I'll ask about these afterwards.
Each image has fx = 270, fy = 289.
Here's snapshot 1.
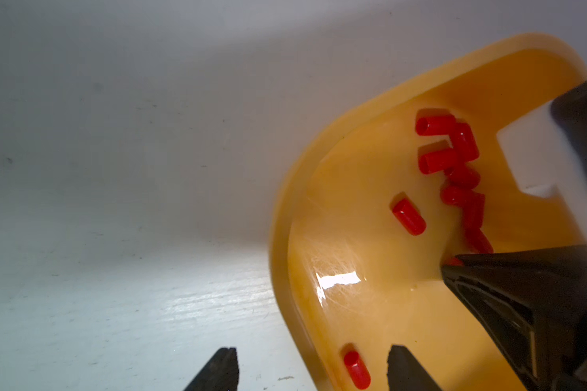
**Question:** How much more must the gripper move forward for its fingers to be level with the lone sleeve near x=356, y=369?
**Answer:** Close to 1.9 inches.

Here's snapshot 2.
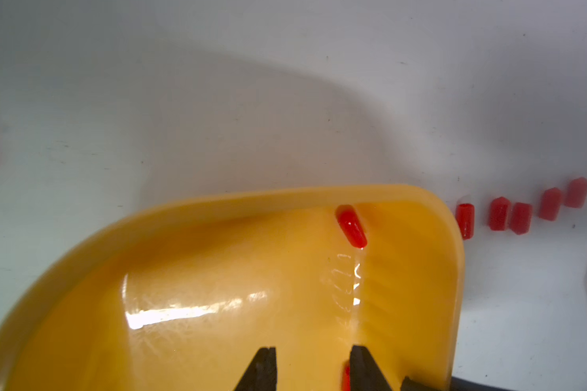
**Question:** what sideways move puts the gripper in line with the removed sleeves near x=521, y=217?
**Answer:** 6.3 inches right.

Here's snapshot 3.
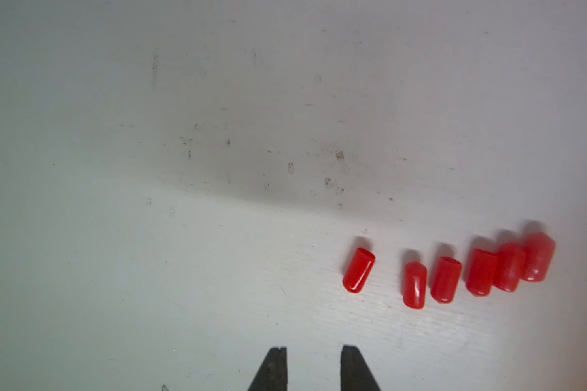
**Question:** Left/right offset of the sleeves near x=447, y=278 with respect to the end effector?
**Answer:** 2.7 inches right, roughly.

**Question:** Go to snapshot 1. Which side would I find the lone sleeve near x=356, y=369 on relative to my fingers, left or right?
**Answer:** For the lone sleeve near x=356, y=369, it's right.

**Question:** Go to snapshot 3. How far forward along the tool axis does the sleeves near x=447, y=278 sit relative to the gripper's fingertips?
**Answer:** About 1.9 inches.

